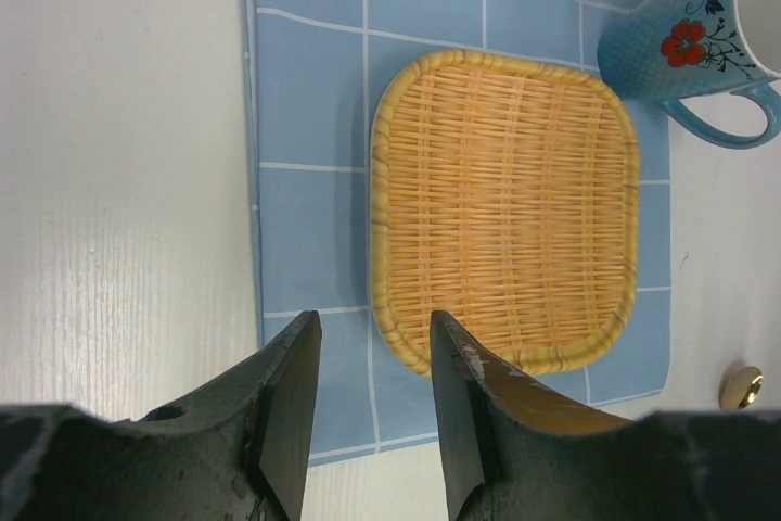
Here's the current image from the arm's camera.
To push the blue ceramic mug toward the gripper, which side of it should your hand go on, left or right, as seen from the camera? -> Right.
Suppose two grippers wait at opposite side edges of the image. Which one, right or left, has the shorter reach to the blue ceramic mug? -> Right.
